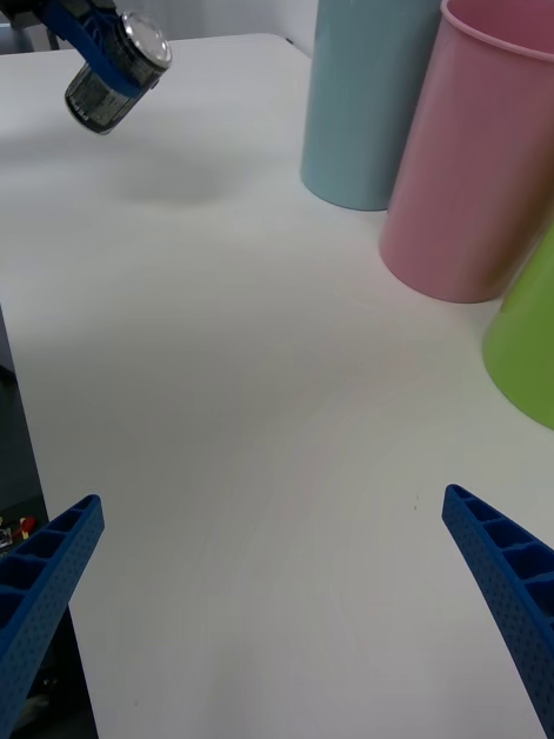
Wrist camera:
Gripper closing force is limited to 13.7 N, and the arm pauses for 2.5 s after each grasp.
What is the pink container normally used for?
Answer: It looks like a bin, which is normally used for holding rubbish or other items.
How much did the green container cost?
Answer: The photo can't tell us what the green container cost.
For this image, determine the depth of pixel (117, 536). (Unit: centimetres)
Answer: Roughly 29.8 centimeters
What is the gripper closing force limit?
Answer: 13.7 N
Give me the range from the camera to the can @ (101, 100). (Unit: centimetres)
Answer: Roughly 42.4 centimeters
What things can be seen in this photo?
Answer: There is a white tabletop, a light blue bin, a pink bin, a green bin, a metal can held by a blue gripper, and two blue gripper fingers near the camera.
